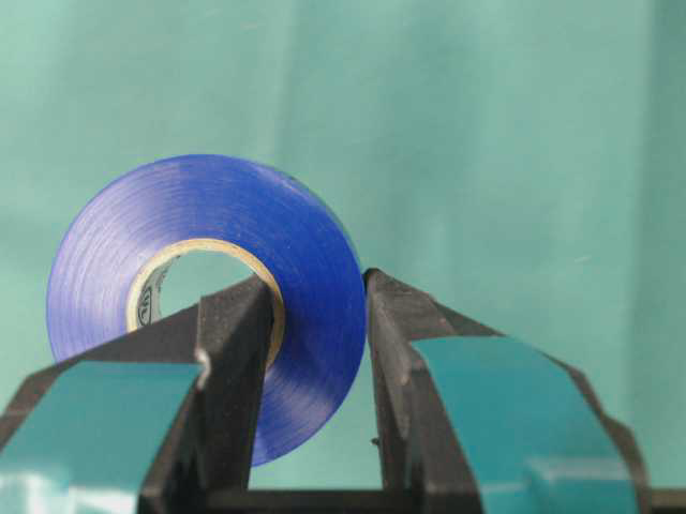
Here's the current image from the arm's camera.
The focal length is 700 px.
distance from camera to the spot at pixel 364,455: 247 millimetres
camera-nearest of the spot at pixel 138,227 and the spot at pixel 434,200: The spot at pixel 138,227
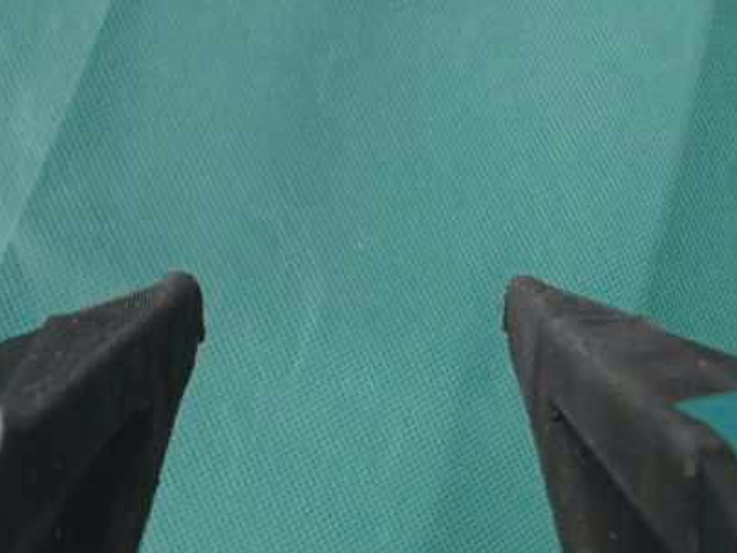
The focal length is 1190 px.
distance from camera to the spot at pixel 498,207: 280 millimetres
